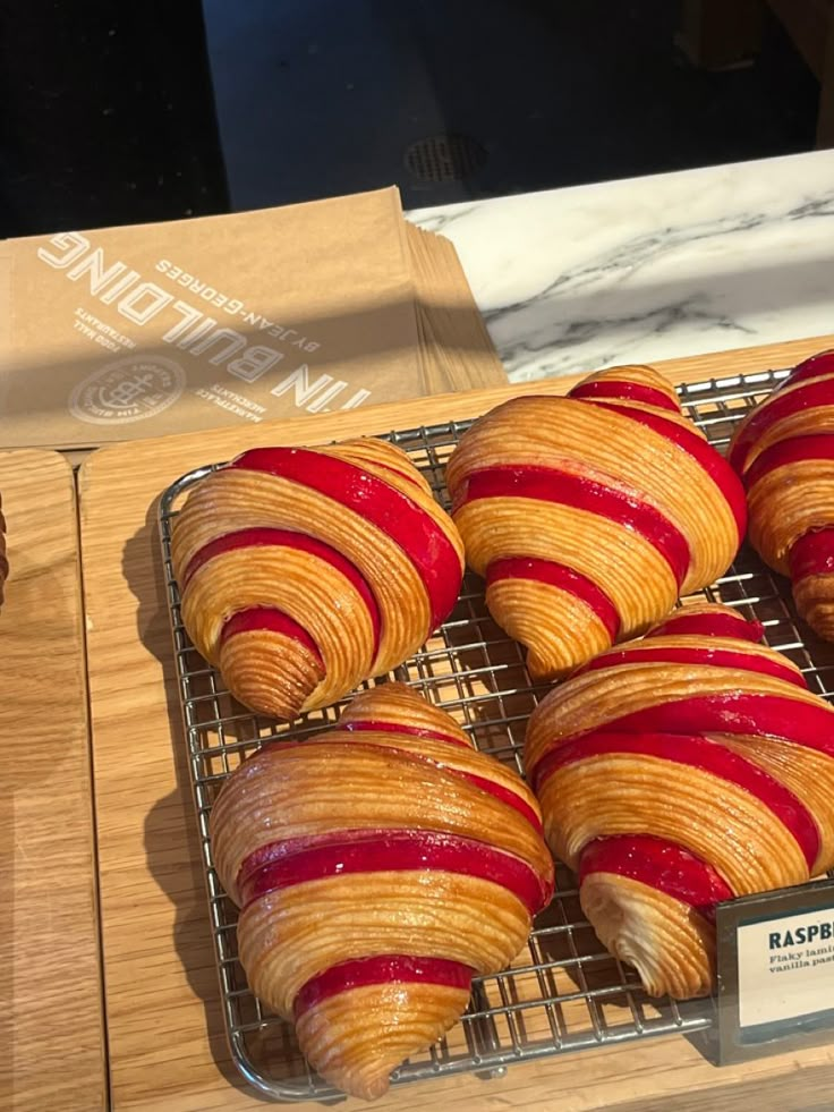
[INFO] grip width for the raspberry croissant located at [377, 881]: 0.114 metres
